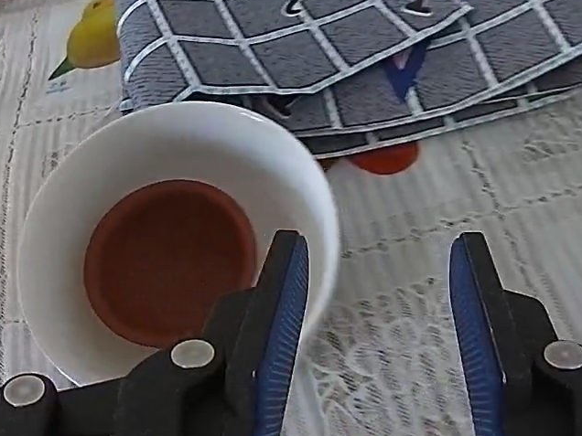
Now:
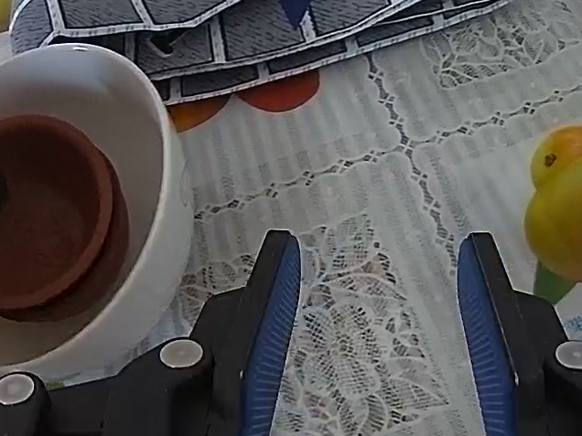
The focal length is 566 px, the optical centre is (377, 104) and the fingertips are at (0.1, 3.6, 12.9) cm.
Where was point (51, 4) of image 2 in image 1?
[180, 58]
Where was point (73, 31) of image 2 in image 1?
[208, 88]
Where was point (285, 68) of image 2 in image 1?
[392, 136]
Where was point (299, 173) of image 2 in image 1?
[407, 230]
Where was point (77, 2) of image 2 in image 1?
[204, 59]
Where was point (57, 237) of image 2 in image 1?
[202, 283]
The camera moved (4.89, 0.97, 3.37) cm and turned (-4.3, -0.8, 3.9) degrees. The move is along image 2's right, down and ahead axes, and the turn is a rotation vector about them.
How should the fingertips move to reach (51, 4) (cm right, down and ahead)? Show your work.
Match in image 1: (180, 58)
Lens distortion: too large to triangulate
Estimated depth ≈ 20.2 cm
Right of the camera ≈ -13.4 cm
Down from the camera ≈ -4.1 cm
From the fingertips = (right, down, depth) − fingertips = (-13.4, -4.1, 20.2) − (0.1, 3.6, 12.9) = (-13.5, -7.7, 7.3) cm
Would the fingertips close on that exact spot? no
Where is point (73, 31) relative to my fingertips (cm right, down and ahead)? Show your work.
Match in image 1: (208, 88)
Lens distortion: too large to triangulate
Estimated depth ≈ 19.3 cm
Right of the camera ≈ -11.6 cm
Down from the camera ≈ -2.8 cm
From the fingertips = (right, down, depth) − fingertips = (-11.6, -2.8, 19.3) − (0.1, 3.6, 12.9) = (-11.7, -6.4, 6.4) cm
Would the fingertips close on that exact spot? no
